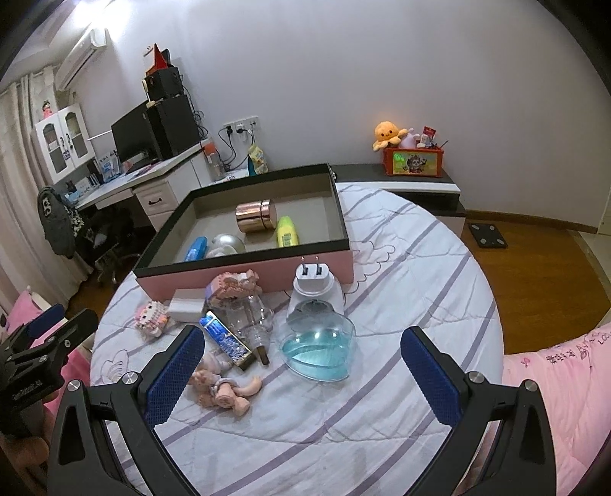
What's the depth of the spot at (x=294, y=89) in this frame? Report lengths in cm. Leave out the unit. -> 108.4
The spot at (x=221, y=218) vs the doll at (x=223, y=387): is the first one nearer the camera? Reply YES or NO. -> NO.
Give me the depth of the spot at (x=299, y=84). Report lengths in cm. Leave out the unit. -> 105.8
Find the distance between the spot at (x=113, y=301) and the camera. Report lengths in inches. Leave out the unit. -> 11.8
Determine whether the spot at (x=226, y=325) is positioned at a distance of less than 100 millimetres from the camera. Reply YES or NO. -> NO.
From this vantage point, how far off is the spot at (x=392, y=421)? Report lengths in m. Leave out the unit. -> 0.139
